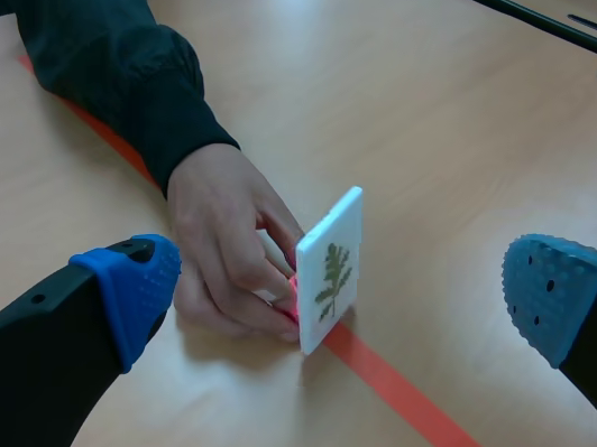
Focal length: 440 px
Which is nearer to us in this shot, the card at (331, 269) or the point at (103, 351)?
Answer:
The point at (103, 351).
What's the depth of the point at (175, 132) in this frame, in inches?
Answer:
11.7 inches.
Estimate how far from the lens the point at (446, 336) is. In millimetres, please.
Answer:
281 millimetres.
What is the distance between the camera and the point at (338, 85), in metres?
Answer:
0.447 metres.
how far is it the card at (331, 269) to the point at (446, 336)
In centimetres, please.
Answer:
10.4 centimetres.
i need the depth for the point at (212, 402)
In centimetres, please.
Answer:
24.4 centimetres.
